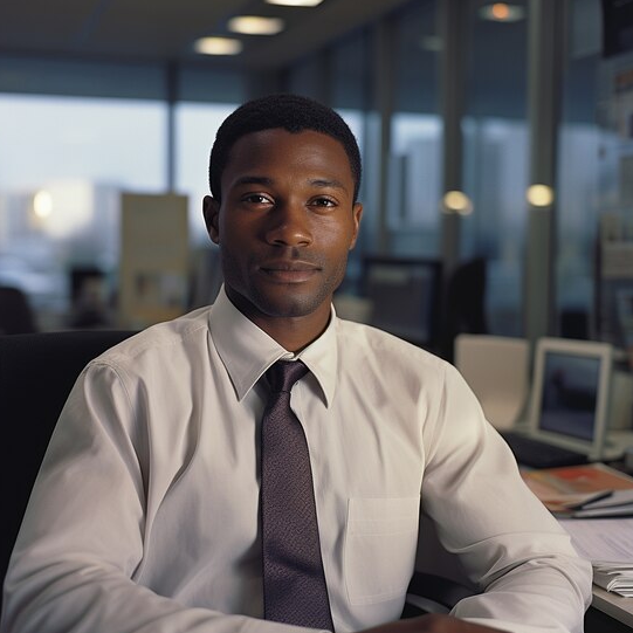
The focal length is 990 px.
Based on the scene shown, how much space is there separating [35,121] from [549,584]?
21.2ft

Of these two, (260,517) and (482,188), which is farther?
(482,188)

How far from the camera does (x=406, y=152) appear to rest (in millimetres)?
5392

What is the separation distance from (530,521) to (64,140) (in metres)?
6.29

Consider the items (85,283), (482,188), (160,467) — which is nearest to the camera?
(160,467)

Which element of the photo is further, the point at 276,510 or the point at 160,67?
the point at 160,67

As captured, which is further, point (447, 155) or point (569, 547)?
point (447, 155)

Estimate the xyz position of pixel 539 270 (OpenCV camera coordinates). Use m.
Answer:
(0.89, -0.18, 3.99)

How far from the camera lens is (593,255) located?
3554mm

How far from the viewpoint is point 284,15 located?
549 cm

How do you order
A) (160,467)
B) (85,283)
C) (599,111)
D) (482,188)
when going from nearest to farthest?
(160,467) → (599,111) → (482,188) → (85,283)

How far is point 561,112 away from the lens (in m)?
3.87

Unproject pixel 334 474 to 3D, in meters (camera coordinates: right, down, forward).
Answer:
(0.02, 0.22, 1.38)

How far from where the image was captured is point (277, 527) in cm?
131

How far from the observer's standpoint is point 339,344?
4.91ft

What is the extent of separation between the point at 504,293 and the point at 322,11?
6.81 feet

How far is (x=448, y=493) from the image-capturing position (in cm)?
142

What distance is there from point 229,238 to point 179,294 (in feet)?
11.7

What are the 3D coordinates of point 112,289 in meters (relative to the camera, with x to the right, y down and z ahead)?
(-1.49, -0.20, 7.24)

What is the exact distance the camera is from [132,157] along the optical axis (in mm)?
7255

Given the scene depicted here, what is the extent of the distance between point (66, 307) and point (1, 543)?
5.82m

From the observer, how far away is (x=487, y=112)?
4.56 m

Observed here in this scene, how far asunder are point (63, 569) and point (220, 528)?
237mm
